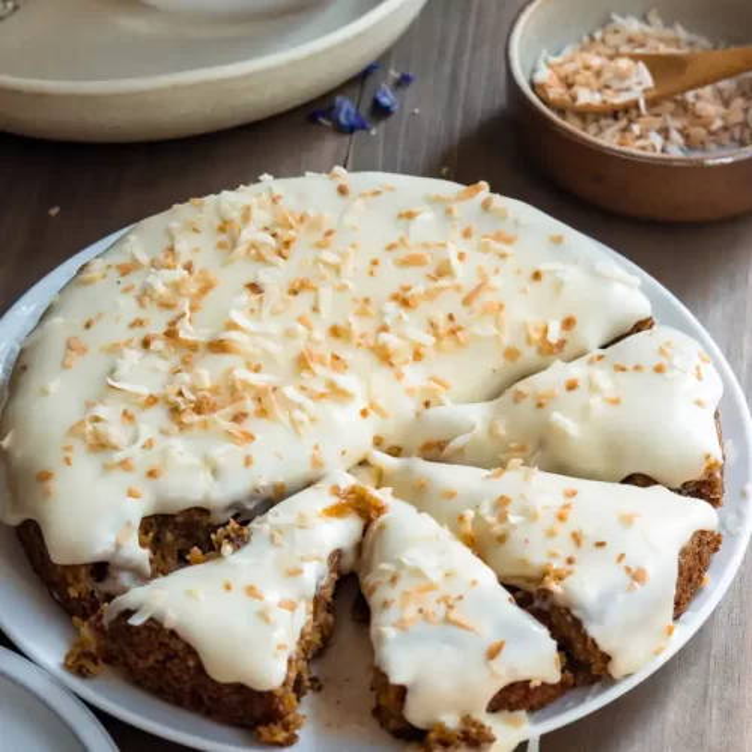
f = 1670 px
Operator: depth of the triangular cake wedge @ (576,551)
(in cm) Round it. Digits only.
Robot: 50
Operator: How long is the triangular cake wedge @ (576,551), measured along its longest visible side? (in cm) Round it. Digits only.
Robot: 10
